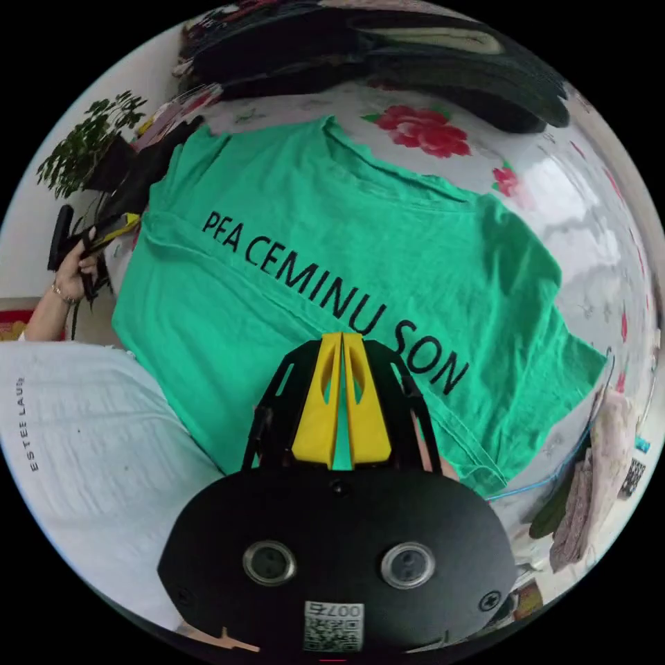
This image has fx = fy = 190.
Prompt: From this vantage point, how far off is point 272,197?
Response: It's about 7.7 in away.

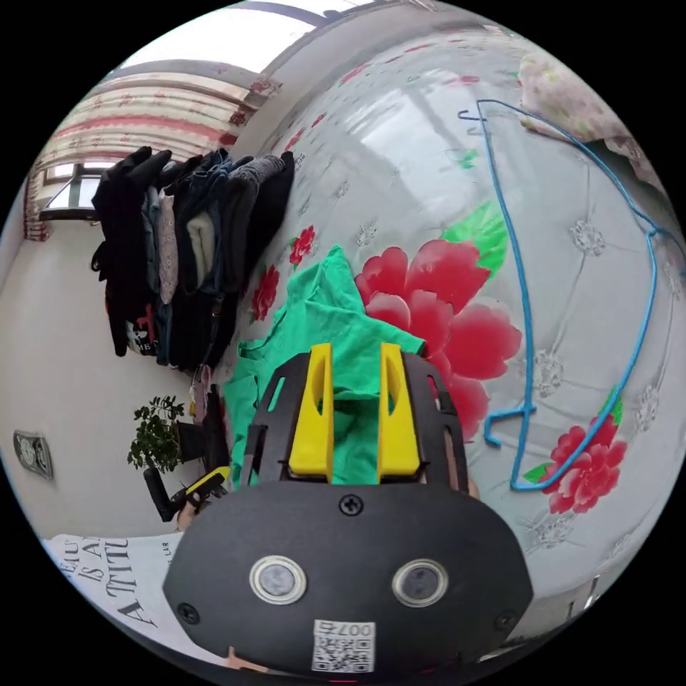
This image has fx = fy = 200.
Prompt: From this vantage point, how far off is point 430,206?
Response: It's about 6.7 in away.

